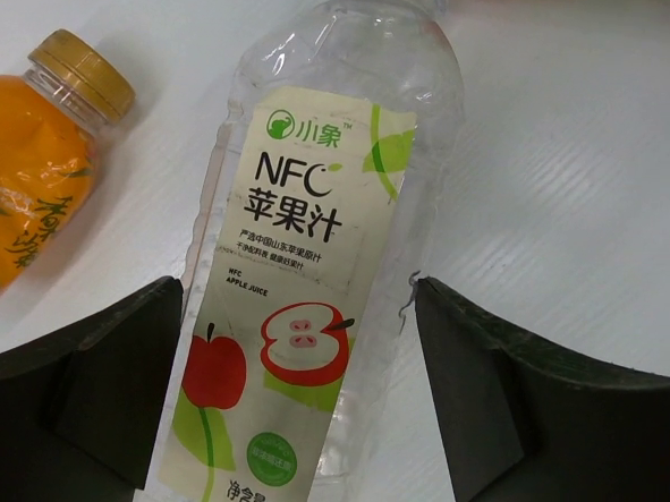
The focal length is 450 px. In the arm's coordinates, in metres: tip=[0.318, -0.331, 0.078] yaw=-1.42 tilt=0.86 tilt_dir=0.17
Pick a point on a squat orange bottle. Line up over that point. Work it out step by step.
Squat orange bottle: pixel (16, 197)
Going straight down, the gripper lands at: (301, 284)
Offset right in the picture ≈ -0.113 m
Offset up in the picture ≈ 0.031 m
Picture right, in the arm's axes = (cos(yaw), sin(yaw)) = (cos(-1.42), sin(-1.42)) = (0.150, -0.989)
Picture up, in the arm's axes = (-sin(yaw), cos(yaw)) = (0.989, 0.150)
Move = offset right × picture right + offset up × picture up = -0.113 × (0.150, -0.989) + 0.031 × (0.989, 0.150) = (0.014, 0.116) m
Target = tip + move = (0.318, -0.331) + (0.014, 0.116) = (0.332, -0.215) m
Length of the move = √(0.014² + 0.116²) = 0.117 m
Lined up before moving (within 0.02 m)? 0.117 ≥ 0.02, so no
